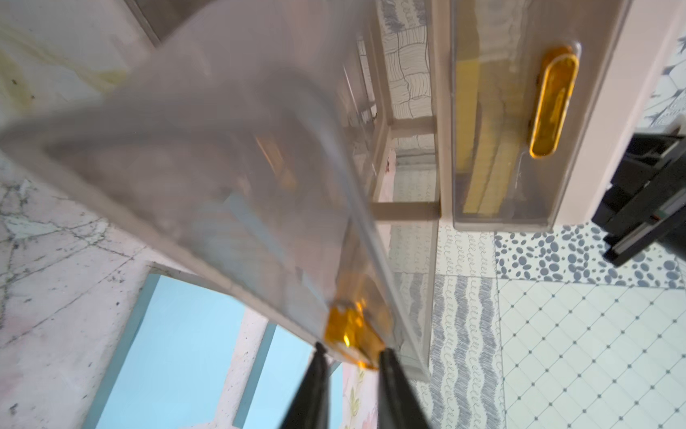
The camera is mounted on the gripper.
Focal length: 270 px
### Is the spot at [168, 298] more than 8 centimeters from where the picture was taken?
Yes

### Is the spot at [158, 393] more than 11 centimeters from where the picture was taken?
Yes

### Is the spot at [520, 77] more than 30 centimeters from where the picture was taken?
No

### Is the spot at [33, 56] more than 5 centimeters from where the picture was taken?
Yes

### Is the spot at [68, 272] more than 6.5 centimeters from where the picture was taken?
Yes

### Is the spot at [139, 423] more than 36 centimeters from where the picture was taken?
No

